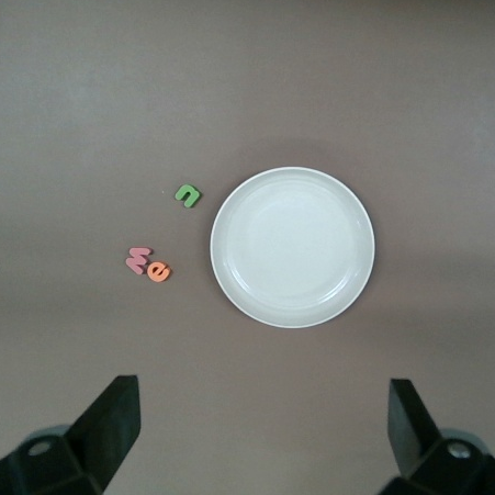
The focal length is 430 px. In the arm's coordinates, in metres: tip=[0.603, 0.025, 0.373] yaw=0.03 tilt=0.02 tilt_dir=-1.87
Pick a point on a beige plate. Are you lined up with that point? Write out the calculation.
Beige plate: pixel (291, 246)
Where the gripper would land: (285, 242)
Error right in the picture: about 0.007 m
Error up in the picture: about -0.005 m
Picture right, in the arm's axes = (cos(yaw), sin(yaw)) = (cos(0.03), sin(0.03)) = (1.000, 0.030)
Picture up, in the arm's axes = (-sin(yaw), cos(yaw)) = (-0.030, 1.000)
Move = error right * picture right + error up * picture up = 0.007 * (1.000, 0.030) + (-0.005) * (-0.030, 1.000) = (0.007, -0.005) m
New position = tip + move = (0.603, 0.025) + (0.007, -0.005) = (0.610, 0.020) m
Distance to move = sqrt(0.007^2 + (-0.005)^2) = 0.009 m
Lined up (within 0.02 m)? 0.009 < 0.02, so yes
